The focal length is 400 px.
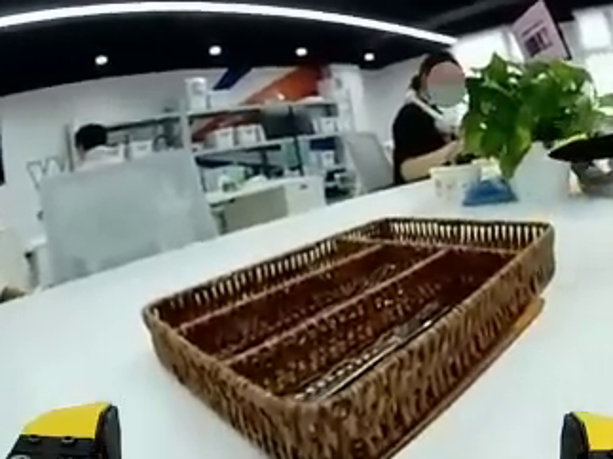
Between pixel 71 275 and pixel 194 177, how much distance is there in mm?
432

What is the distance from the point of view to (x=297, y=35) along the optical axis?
520.1 cm

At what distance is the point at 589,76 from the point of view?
612mm

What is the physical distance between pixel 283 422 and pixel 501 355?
0.167 metres

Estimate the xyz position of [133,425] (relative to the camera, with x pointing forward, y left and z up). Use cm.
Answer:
(24.7, 12.7, -14.0)

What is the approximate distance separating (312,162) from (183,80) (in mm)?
2539

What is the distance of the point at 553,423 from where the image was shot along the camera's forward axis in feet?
0.539

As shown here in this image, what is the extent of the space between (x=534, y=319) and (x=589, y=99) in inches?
22.36

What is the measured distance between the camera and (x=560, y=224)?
53.0 centimetres

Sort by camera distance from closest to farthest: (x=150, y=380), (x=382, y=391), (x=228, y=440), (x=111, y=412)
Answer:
1. (x=111, y=412)
2. (x=382, y=391)
3. (x=228, y=440)
4. (x=150, y=380)

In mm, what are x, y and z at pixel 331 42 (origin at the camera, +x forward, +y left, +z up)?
(5627, -328, 2826)

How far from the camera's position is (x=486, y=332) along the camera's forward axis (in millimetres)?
259

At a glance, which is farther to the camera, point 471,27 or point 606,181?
point 471,27

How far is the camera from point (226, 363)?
23.4 centimetres

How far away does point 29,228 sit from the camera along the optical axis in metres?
4.073

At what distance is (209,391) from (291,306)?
13.7 centimetres

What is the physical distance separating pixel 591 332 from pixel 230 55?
5.896m

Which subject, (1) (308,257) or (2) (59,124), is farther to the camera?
(2) (59,124)

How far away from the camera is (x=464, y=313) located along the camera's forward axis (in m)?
0.237

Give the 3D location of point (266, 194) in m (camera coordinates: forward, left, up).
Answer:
(3.314, 0.331, 0.287)

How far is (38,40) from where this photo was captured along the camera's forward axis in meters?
3.373

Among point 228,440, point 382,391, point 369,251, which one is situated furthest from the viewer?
point 369,251

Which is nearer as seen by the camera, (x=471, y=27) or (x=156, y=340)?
(x=156, y=340)
